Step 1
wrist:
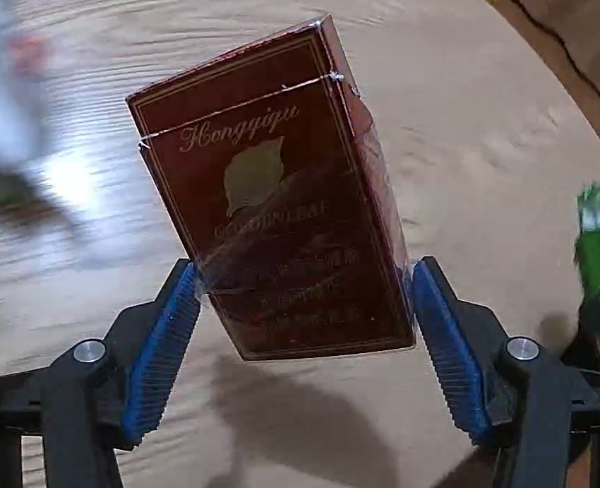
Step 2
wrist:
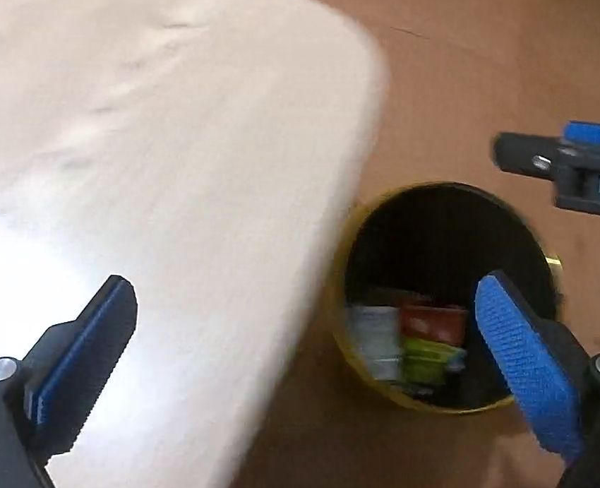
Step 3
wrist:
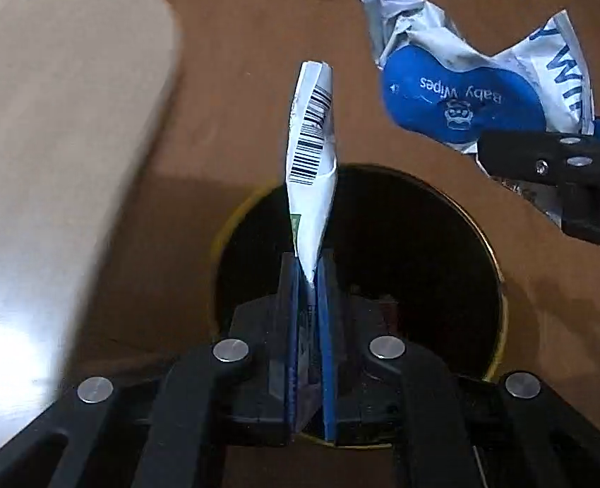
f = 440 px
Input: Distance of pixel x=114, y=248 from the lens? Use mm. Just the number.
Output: 143
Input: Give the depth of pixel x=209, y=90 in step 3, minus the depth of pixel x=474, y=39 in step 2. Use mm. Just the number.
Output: -221
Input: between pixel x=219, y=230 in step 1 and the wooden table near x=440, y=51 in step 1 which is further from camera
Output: wooden table near x=440, y=51 in step 1
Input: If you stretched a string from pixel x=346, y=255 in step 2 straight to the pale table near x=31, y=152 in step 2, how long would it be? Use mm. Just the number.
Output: 293
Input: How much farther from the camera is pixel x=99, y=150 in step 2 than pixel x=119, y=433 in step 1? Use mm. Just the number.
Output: 148
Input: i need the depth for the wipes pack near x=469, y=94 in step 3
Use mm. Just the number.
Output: 147
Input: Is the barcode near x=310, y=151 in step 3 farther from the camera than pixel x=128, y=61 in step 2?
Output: Nope
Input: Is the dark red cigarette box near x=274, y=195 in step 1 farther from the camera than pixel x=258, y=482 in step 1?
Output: Nope
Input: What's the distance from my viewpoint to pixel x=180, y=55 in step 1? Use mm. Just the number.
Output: 257
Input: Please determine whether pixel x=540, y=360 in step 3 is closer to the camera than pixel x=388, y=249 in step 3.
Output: Nope
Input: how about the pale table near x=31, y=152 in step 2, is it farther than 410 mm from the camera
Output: Nope
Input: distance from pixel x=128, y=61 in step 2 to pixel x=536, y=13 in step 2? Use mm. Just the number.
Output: 1283
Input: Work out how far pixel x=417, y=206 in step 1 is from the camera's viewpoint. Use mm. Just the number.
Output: 267
